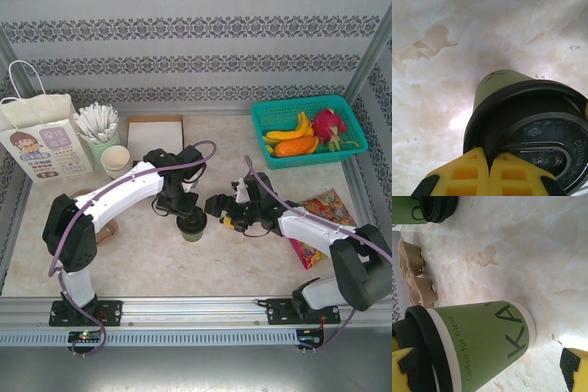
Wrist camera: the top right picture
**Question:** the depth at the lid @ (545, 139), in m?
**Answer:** 0.088

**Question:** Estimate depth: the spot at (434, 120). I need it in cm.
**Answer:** 20.4

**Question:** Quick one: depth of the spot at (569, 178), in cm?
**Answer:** 10.4

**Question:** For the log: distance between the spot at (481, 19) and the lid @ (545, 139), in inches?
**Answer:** 5.4

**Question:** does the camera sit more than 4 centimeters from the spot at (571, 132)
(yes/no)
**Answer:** yes

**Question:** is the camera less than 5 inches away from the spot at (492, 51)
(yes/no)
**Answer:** no

